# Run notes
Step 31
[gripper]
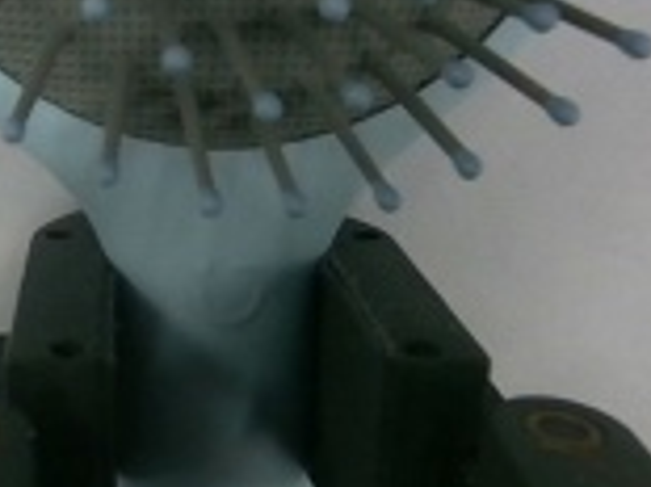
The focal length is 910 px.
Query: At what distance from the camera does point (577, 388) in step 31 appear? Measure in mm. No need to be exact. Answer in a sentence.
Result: The z-distance from the camera to point (577, 388) in step 31 is 127 mm.
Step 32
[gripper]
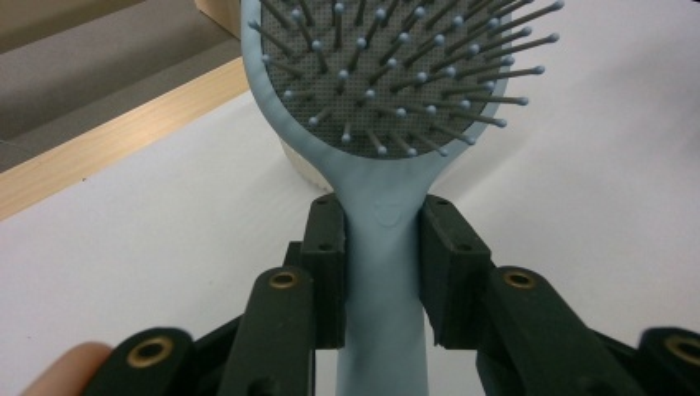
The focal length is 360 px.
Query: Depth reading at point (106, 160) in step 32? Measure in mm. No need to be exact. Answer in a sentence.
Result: The z-distance from the camera to point (106, 160) in step 32 is 349 mm.
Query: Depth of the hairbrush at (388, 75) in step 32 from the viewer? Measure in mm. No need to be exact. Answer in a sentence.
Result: The depth of the hairbrush at (388, 75) in step 32 is 84 mm.
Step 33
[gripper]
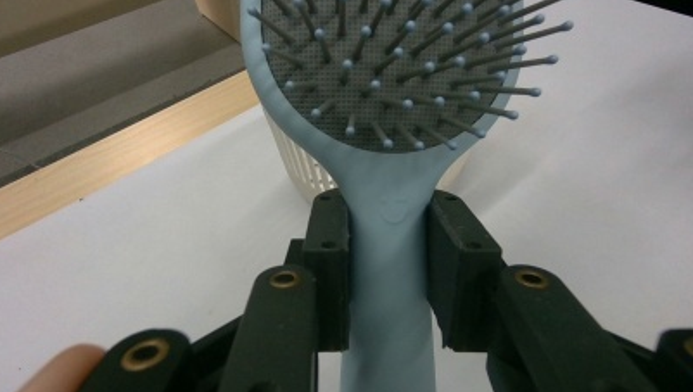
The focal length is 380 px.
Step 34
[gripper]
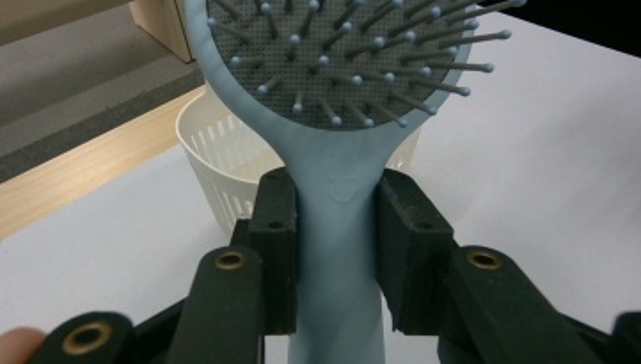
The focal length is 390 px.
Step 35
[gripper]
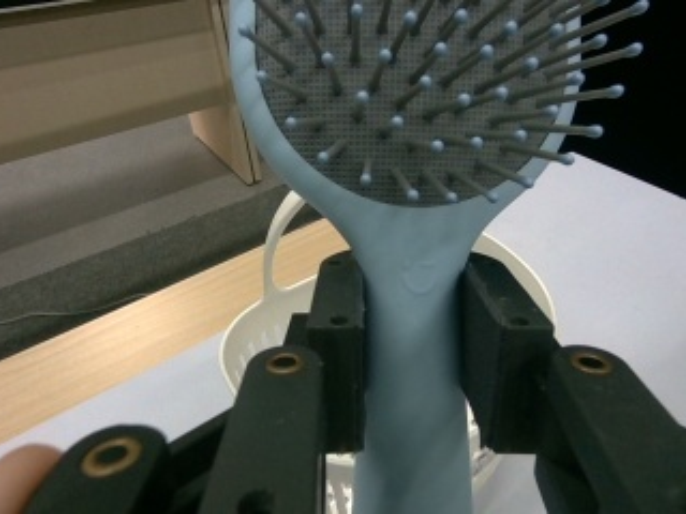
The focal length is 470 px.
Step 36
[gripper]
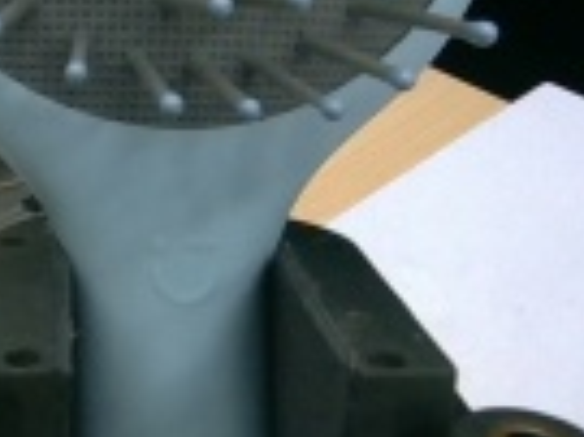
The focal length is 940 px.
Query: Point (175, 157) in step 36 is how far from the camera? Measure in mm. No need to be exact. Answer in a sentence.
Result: The distance between the lens and point (175, 157) in step 36 is 88 mm.
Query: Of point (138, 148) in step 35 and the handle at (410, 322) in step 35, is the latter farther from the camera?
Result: Nope
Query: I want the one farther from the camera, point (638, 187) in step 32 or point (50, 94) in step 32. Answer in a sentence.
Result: Comparing point (50, 94) in step 32 and point (638, 187) in step 32, the more distant object is point (50, 94) in step 32.
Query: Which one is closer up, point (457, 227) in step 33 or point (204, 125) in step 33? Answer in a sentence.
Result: Between point (457, 227) in step 33 and point (204, 125) in step 33, the one closer to the camera is point (457, 227) in step 33.
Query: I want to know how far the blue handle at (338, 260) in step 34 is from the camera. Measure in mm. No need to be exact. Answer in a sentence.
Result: The blue handle at (338, 260) in step 34 sits 95 mm from the camera.
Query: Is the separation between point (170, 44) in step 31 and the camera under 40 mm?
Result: Nope
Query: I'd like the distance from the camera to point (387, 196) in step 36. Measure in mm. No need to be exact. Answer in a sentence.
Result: The distance between the lens and point (387, 196) in step 36 is 454 mm.
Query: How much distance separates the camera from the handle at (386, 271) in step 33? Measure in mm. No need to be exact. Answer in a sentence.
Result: Along the camera's viewing axis, the handle at (386, 271) in step 33 is 92 mm out.
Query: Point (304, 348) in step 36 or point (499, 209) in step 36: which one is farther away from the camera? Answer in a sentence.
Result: As for point (304, 348) in step 36 and point (499, 209) in step 36, the farther away is point (499, 209) in step 36.
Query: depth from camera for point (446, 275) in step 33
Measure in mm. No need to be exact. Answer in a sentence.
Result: Looking through the camera, point (446, 275) in step 33 is about 81 mm away.
